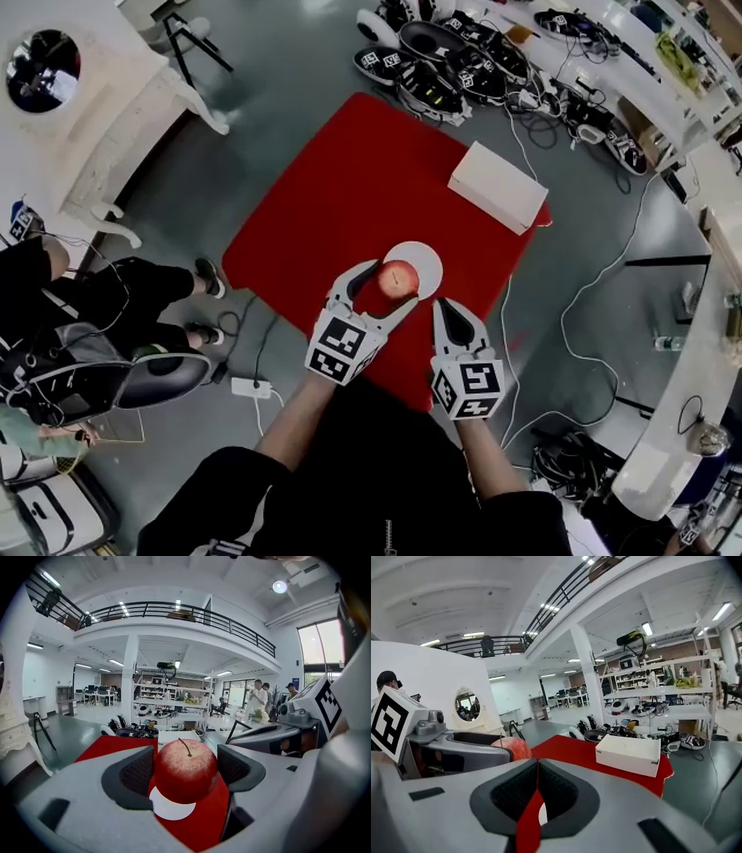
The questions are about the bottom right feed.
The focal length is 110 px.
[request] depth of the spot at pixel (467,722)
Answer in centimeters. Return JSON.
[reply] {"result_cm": 144.5}
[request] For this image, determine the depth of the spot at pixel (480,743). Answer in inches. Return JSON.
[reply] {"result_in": 5.9}
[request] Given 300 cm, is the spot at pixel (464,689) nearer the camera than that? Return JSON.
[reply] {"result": true}
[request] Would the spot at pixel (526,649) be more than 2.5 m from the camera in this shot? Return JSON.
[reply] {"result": true}
